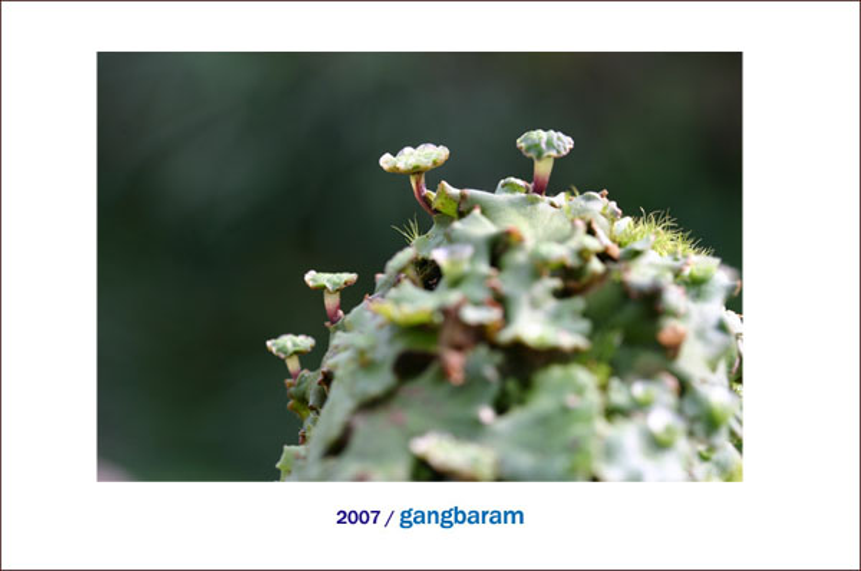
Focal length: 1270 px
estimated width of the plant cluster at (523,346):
4.5cm
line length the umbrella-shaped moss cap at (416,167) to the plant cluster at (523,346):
2.9cm
